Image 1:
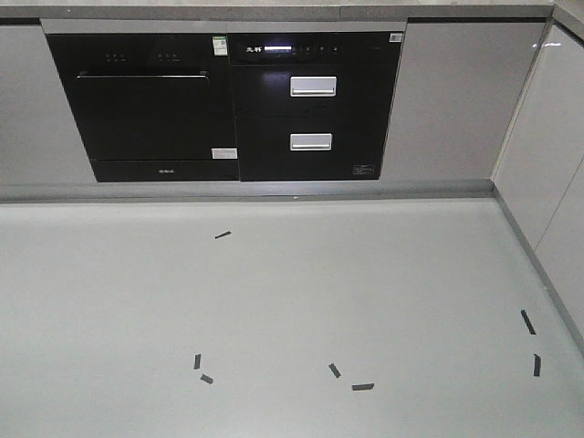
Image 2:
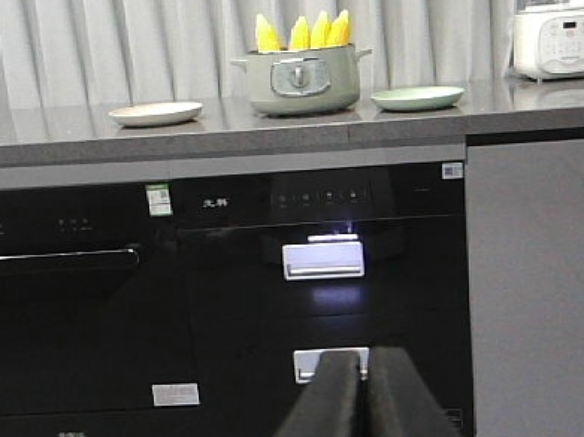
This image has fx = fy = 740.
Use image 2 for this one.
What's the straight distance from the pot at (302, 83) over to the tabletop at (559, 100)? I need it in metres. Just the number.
0.52
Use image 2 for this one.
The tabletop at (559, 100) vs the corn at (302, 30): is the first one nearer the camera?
yep
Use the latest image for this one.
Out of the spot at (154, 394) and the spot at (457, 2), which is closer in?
spot at (154, 394)
